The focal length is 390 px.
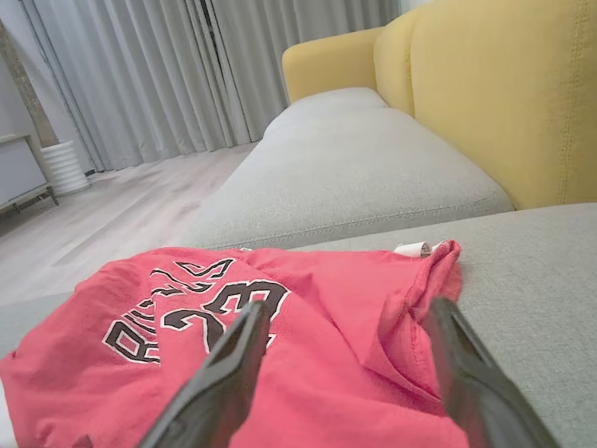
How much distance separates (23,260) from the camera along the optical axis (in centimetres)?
193.4

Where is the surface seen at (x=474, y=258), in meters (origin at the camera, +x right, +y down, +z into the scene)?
(0.155, 0.030, 0.332)

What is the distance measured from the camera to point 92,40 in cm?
356.4

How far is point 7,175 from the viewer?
2.555 meters

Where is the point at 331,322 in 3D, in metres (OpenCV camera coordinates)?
(0.023, 0.067, 0.263)

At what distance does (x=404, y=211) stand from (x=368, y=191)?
0.245ft

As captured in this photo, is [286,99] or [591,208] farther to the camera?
[286,99]

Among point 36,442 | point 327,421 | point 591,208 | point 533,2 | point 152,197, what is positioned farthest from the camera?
point 152,197

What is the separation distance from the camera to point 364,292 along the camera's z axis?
25.9 cm

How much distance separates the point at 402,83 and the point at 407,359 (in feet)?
5.171

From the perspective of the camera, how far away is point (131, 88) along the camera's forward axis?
144.47 inches

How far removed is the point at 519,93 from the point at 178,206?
6.303ft

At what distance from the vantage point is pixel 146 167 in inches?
143.28

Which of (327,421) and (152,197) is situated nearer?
(327,421)

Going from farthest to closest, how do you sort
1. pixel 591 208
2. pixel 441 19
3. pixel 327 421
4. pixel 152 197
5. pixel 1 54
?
pixel 1 54 > pixel 152 197 > pixel 441 19 > pixel 591 208 > pixel 327 421

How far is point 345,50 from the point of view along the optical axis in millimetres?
2592

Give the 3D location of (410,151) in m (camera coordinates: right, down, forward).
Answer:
(0.230, -0.148, 0.815)

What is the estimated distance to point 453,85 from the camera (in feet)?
3.027

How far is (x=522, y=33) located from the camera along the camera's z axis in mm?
560

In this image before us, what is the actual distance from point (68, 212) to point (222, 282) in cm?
267.5

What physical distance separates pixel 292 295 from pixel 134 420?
0.421 feet

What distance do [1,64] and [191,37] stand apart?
136.9 cm
